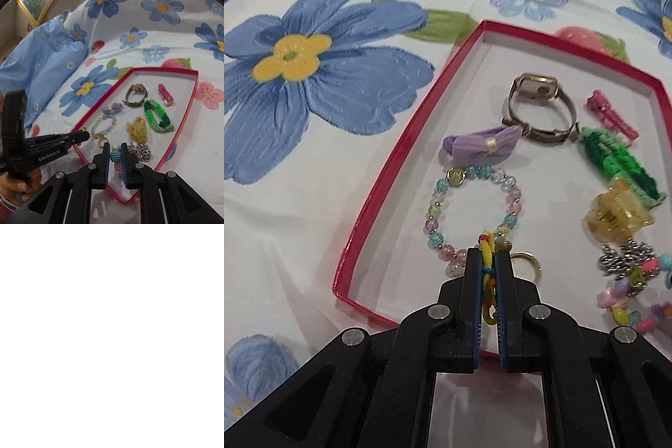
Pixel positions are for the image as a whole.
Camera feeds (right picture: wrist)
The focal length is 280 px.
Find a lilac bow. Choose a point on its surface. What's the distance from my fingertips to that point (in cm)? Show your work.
Where the fingertips would meet: at (485, 259), depth ~ 13.1 cm
Lilac bow: at (484, 147), depth ~ 17.5 cm
Ahead = object depth - fingertip depth = 17.5 - 13.1 = 4.4 cm
Right of the fingertips ~ -0.1 cm
Down from the fingertips ~ -6.0 cm
Straight-line distance = sqrt(ahead**2 + right**2 + down**2) = sqrt(4.4**2 + (-0.1)**2 + (-6.0)**2) = 7.4 cm
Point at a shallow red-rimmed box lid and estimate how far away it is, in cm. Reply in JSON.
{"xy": [658, 79], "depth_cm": 25.6}
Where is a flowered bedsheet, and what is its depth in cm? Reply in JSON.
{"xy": [274, 206], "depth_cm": 13.2}
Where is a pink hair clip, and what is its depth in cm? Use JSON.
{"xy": [612, 115], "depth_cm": 22.9}
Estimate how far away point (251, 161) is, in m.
0.141
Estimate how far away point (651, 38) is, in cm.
34.7
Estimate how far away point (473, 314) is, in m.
0.079
